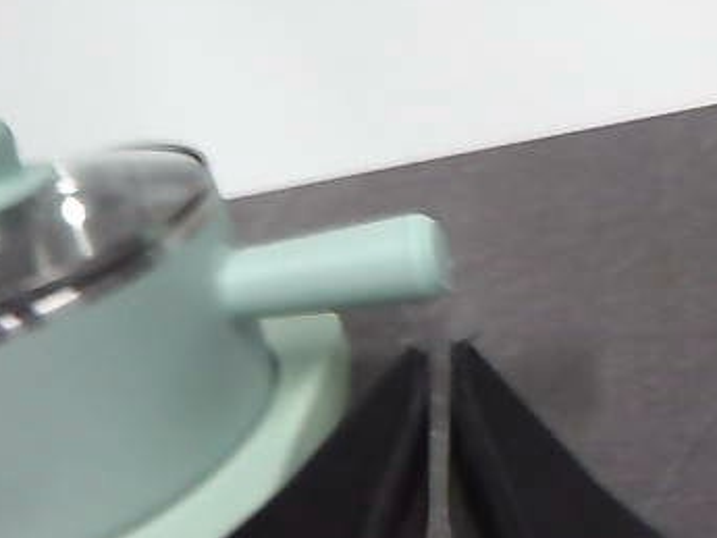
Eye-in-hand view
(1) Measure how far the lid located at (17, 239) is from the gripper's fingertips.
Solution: roughly 24.9 cm
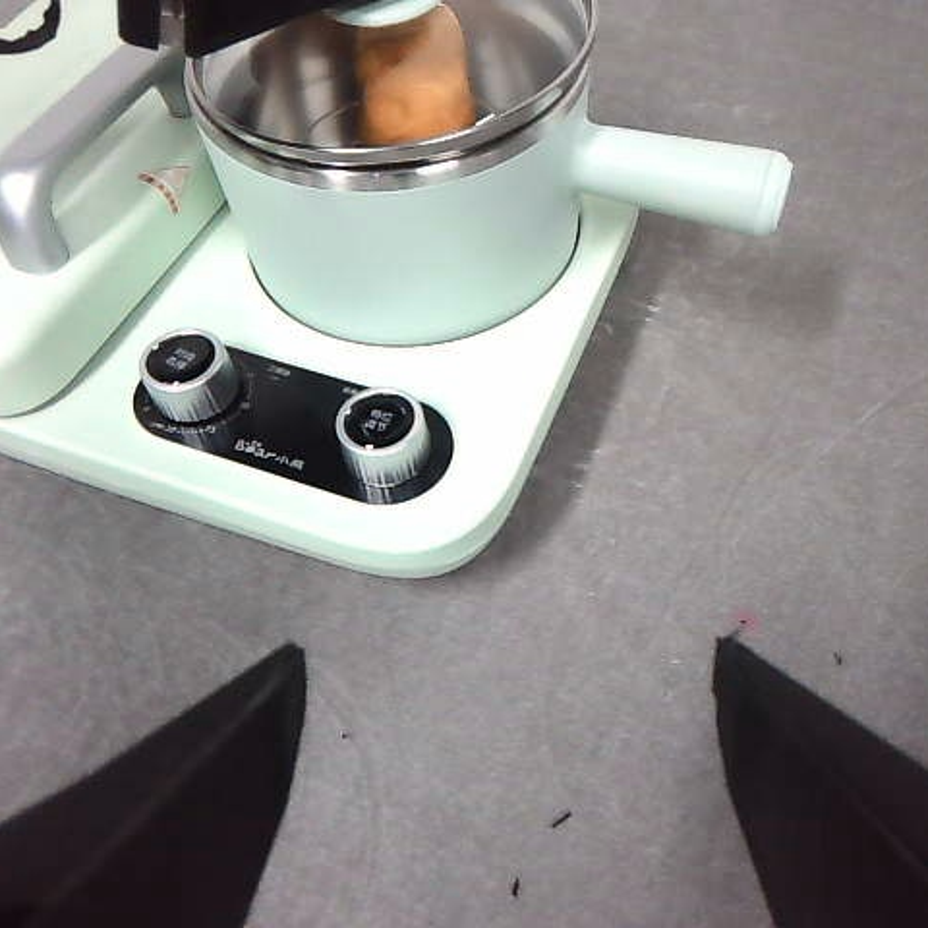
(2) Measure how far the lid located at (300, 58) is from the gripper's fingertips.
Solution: roughly 33.3 cm
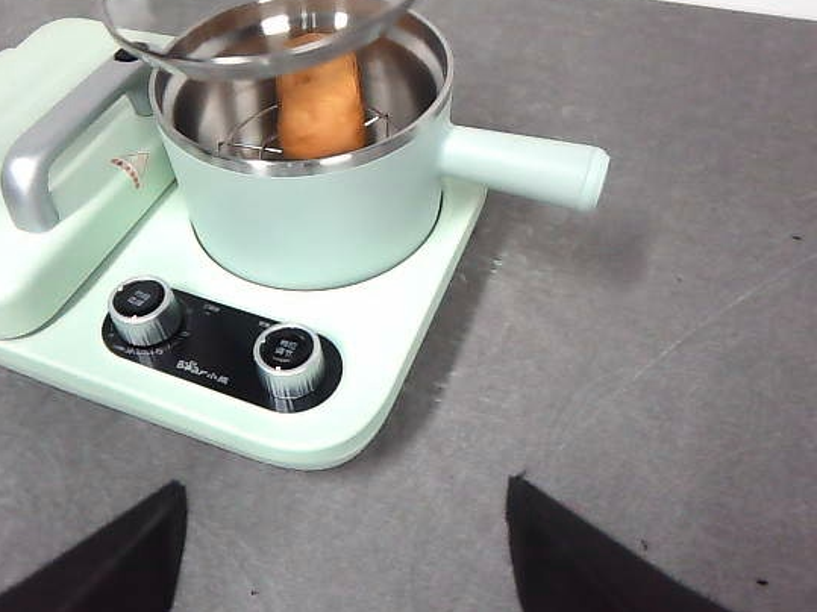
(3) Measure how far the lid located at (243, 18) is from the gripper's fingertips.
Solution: roughly 35.2 cm
